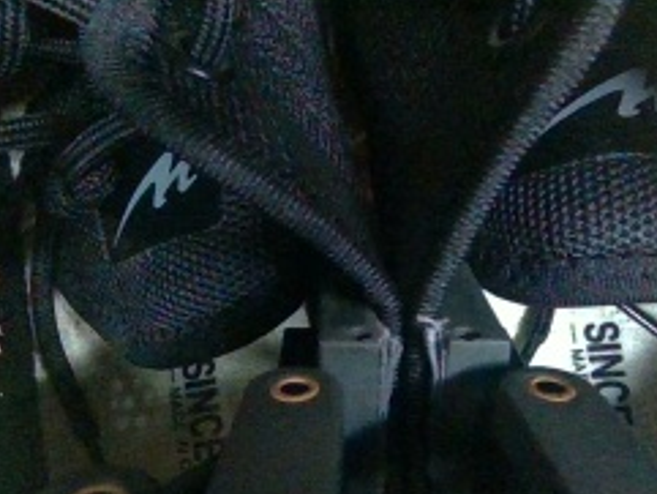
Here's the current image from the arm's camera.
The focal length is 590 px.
### Need depth of the point at 453,446 from the camera. Give it in mm. Use a full sentence.
The distance between the lens and the point at 453,446 is 80 mm.

### Along the viewing direction, how far away is the point at 134,489? Give it in mm. Use a full sentence.
Along the camera's viewing axis, the point at 134,489 is 59 mm out.

### Determine the distance from the point at 347,367 to the point at 462,476. Give it in mm. Use a full sentence.
The direct distance between the point at 347,367 and the point at 462,476 works out to 22 mm.

### What is the distance between the camera and the point at 347,367? Give it in mm. Use a full sentence.
The distance from the camera to the point at 347,367 is 79 mm.

### Distance of the point at 453,446 relative to the point at 134,489? Give it in mm. Use a full sentence.
The Euclidean distance from the point at 134,489 to the point at 453,446 measures 43 mm.

